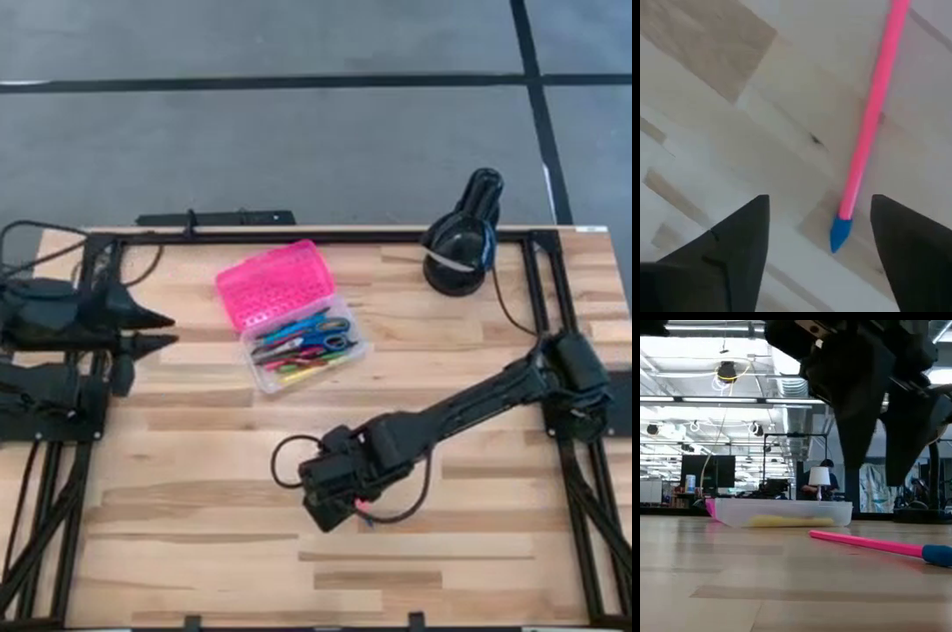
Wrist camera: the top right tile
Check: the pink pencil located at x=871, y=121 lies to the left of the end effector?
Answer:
no
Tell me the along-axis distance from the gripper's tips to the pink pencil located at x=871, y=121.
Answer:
48 mm
